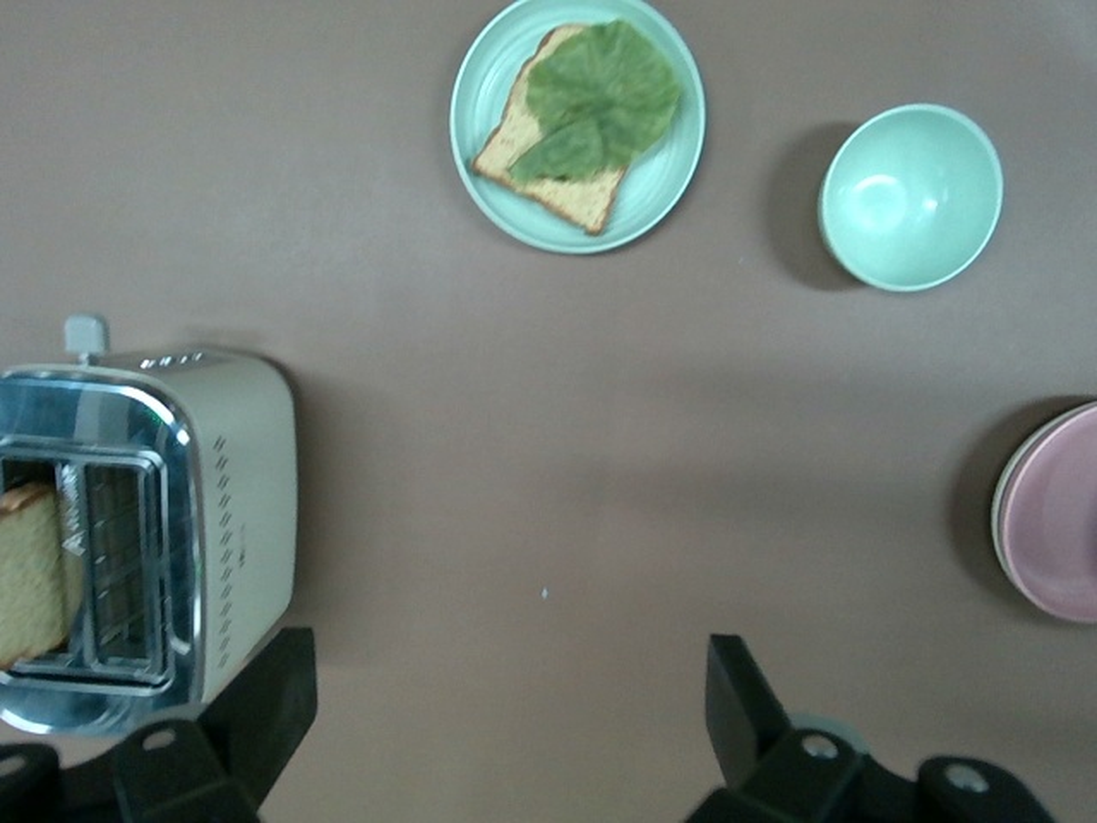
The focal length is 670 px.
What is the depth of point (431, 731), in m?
0.634
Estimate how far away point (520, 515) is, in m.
0.597
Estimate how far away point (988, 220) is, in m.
0.500
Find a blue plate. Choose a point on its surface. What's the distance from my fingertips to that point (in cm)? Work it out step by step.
Where the fingertips would meet: pixel (512, 670), depth: about 16.4 cm
Blue plate: pixel (657, 179), depth: about 53.6 cm
Forward = object depth - fingertip depth = 53.6 - 16.4 = 37.2 cm
Right of the fingertips: about 9.4 cm
Down from the fingertips: about -25.6 cm
Total distance = sqrt(forward^2 + right^2 + down^2) = sqrt(37.2^2 + 9.4^2 + (-25.6)^2) = 46.1 cm
